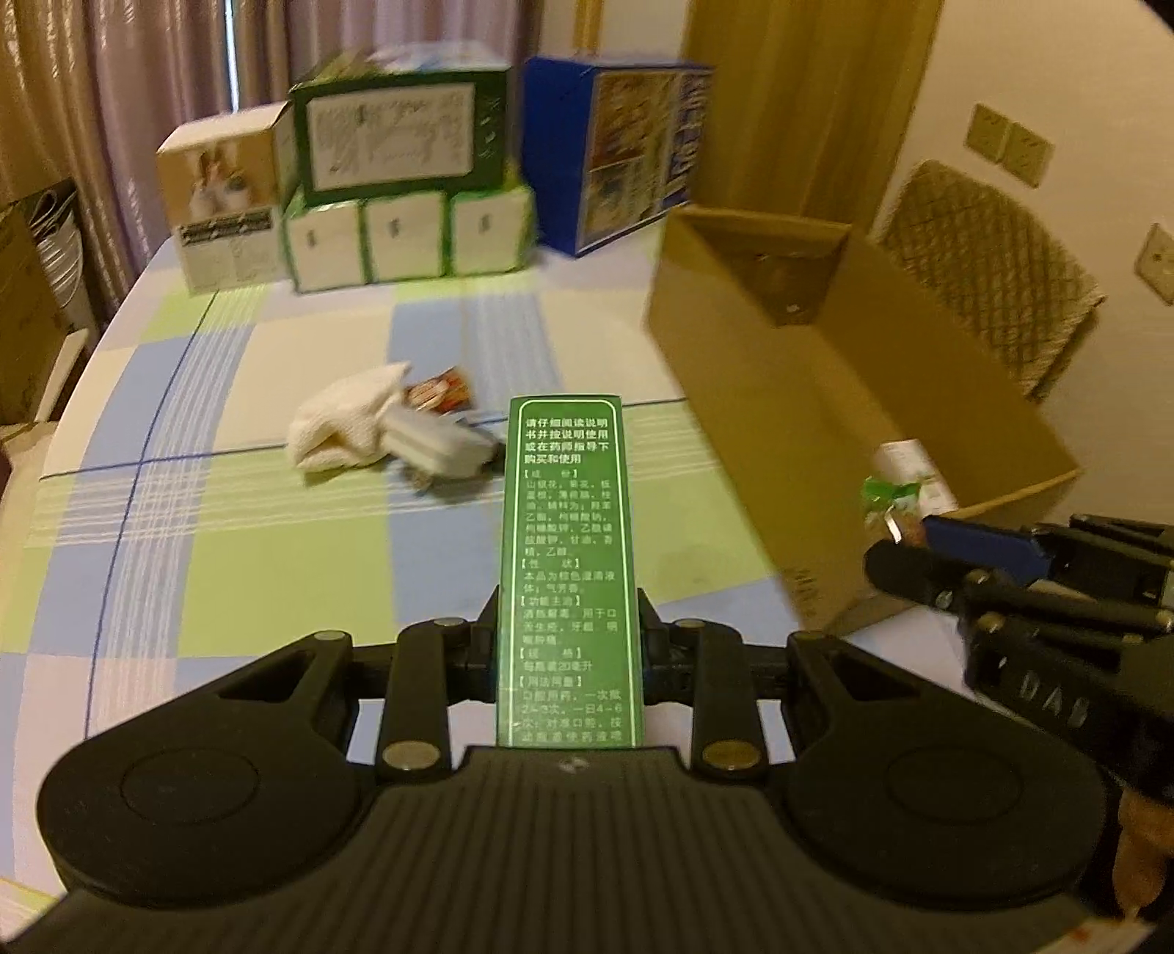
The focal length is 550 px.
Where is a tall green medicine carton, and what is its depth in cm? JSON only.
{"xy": [569, 558], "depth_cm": 11.7}
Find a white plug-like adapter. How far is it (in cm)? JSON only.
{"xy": [440, 447], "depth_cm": 32.6}
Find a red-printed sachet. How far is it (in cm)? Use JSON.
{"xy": [444, 389], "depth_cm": 40.8}
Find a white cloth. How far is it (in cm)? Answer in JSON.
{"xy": [345, 419], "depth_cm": 34.5}
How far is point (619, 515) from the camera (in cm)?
12.4
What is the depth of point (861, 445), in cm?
24.8
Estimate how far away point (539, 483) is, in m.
0.127
